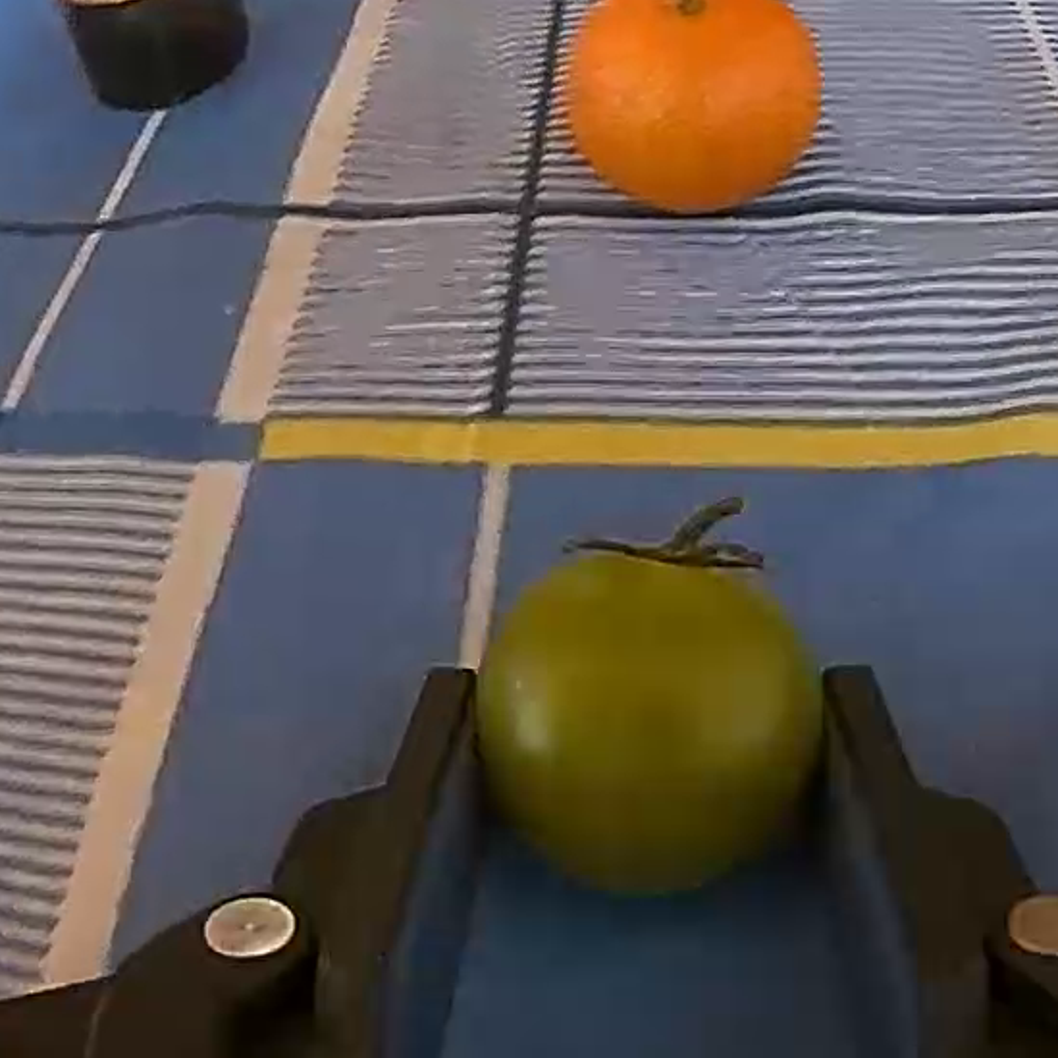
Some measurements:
(1) If the photo were rotated 90 degrees clockwise, which would be further left: the green fruit near (644, 688) or the orange near (687, 70)?
Solution: The green fruit.
(2) When rendering a z-buffer whose values increase with distance from the camera, which has the larger value, the orange near (687, 70) or the green fruit near (644, 688)?
Solution: The orange.
